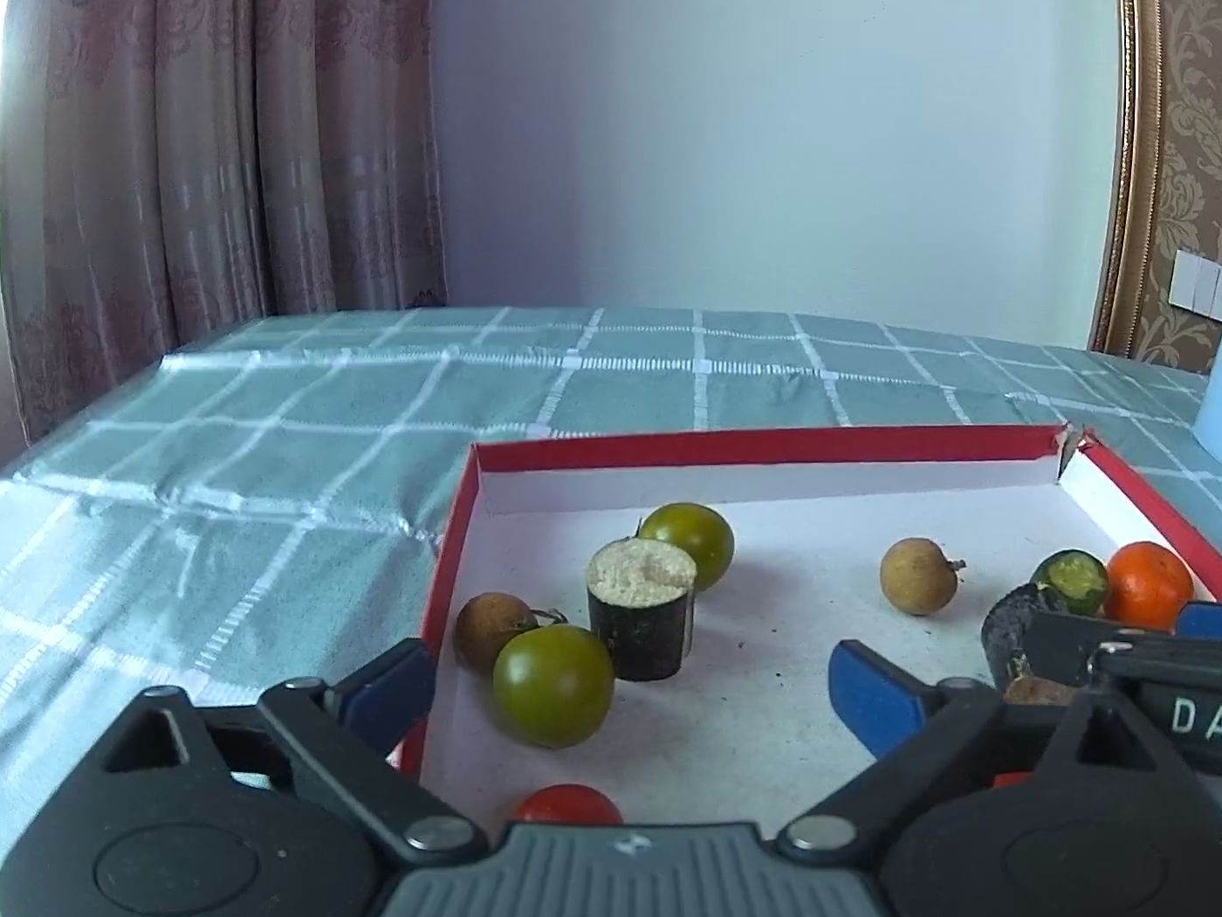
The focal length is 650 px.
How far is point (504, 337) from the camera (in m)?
0.509
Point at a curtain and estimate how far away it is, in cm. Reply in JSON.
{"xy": [215, 154], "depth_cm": 64.5}
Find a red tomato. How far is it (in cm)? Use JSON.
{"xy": [565, 803], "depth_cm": 14.0}
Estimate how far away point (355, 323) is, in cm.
55.9
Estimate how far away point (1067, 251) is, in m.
0.836
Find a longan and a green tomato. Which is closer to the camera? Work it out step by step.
Longan: at (494, 630), depth ≈ 18.9 cm
Green tomato: at (552, 686), depth ≈ 16.8 cm
Compare the depths: 16.8 < 18.9
Answer: green tomato
